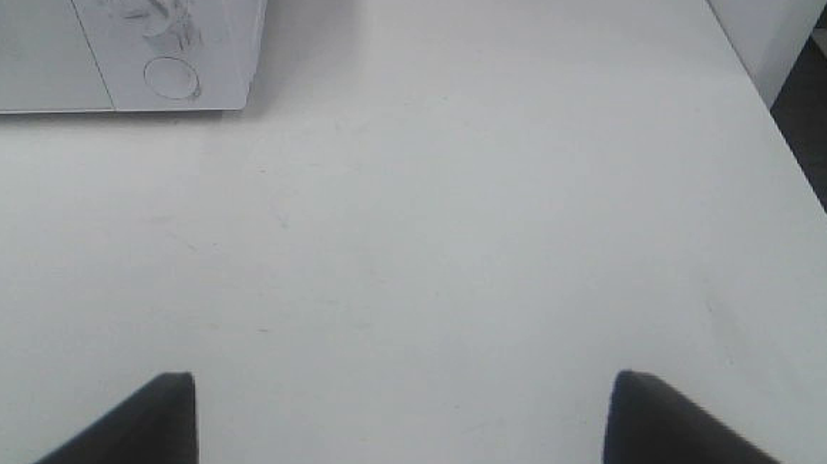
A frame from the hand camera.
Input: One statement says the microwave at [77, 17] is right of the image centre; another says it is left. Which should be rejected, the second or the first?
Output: the first
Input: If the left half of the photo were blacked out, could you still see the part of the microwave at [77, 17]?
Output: no
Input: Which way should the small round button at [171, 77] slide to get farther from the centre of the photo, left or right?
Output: left
